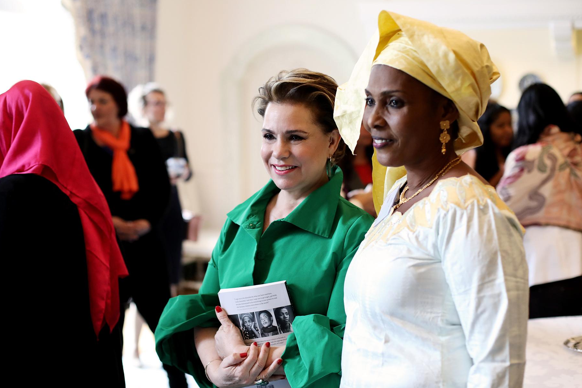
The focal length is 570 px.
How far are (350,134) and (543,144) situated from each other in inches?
76.8

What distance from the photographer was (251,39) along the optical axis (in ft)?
22.9

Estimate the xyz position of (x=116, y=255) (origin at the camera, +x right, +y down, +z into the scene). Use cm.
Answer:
(-61, 21, 196)

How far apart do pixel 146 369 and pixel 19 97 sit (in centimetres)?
253

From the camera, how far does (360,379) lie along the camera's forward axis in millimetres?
1170

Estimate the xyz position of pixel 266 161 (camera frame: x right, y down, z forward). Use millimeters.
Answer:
(-66, -90, 1553)

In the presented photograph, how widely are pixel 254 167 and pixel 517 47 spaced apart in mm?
3509

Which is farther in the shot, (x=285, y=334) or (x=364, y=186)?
(x=364, y=186)

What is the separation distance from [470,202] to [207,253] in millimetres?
5253

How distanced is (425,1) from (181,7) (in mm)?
3384

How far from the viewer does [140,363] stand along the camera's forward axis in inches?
151

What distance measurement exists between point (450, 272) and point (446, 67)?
38 centimetres

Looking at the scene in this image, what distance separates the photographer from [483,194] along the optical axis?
103cm

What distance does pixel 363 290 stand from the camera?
3.73 ft

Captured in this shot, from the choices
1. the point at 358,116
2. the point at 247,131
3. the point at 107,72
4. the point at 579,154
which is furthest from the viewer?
the point at 247,131

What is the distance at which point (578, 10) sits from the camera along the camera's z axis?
4.84 metres

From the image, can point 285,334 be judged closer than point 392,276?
No

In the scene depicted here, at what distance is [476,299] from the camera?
980 mm

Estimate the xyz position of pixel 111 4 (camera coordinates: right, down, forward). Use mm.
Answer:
(-1892, -1998, 5965)

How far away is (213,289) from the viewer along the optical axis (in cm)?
167

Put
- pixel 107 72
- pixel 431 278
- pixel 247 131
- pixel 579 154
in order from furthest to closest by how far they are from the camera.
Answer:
pixel 247 131
pixel 107 72
pixel 579 154
pixel 431 278

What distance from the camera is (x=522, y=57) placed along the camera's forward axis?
5009 millimetres

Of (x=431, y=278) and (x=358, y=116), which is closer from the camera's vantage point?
(x=431, y=278)
